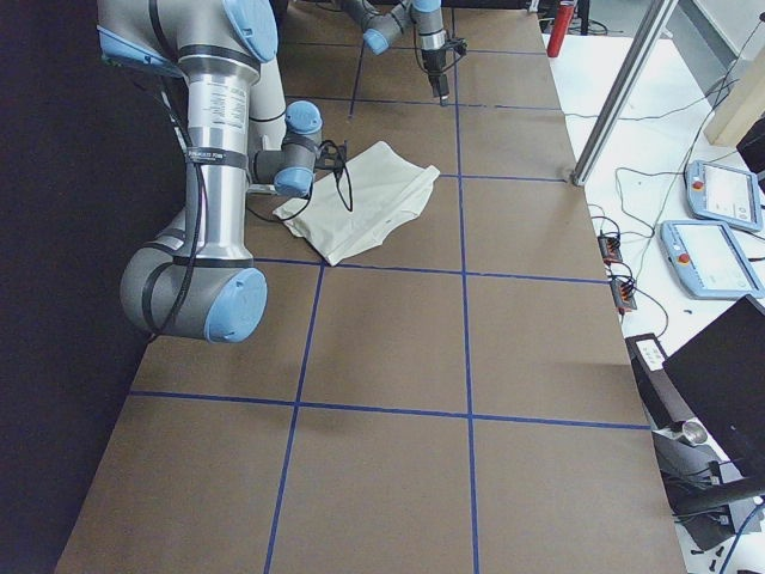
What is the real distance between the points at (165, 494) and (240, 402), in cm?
22.8
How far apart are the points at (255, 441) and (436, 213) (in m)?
0.819
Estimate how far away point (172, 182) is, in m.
1.261
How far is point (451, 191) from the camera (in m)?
1.416
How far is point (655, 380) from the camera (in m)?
1.090
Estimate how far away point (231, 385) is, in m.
1.042
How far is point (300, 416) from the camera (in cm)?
100.4
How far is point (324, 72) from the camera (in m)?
1.810
